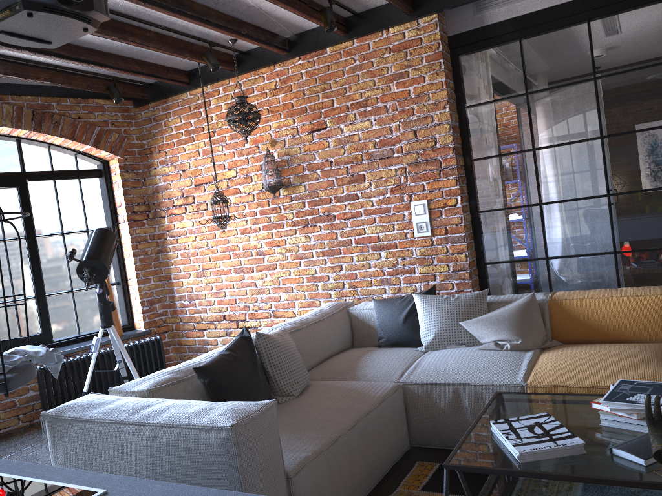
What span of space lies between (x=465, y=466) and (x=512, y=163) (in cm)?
260

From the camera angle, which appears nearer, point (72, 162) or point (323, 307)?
point (323, 307)

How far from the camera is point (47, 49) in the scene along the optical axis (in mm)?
3776

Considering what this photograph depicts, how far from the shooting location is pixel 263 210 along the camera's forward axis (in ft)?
15.7

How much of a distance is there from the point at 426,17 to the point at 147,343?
351 cm

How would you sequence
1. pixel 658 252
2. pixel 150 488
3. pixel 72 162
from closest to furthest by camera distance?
pixel 150 488 < pixel 658 252 < pixel 72 162

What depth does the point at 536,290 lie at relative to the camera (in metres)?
3.98

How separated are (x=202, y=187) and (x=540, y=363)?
128 inches

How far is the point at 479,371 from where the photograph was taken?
2.98 meters

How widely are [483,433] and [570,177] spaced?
7.47ft

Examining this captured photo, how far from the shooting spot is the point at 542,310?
3.43 m

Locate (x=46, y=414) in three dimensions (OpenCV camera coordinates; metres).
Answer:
(-1.17, 0.67, 2.35)

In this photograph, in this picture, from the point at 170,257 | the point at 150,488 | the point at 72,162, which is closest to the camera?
the point at 150,488

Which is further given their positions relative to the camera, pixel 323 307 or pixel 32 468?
pixel 323 307

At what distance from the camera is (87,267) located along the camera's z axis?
408 cm

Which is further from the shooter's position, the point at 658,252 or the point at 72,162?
the point at 72,162

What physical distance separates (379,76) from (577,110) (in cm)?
137

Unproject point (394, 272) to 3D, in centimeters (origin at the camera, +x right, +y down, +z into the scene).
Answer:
(47, 15, 426)

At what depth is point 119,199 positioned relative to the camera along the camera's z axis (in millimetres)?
5309

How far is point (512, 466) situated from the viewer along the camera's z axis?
183 cm

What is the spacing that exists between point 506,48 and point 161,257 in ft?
11.4

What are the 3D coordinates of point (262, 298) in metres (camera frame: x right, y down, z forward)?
(-0.58, 0.40, 4.88)

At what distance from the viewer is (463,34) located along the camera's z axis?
13.1 feet
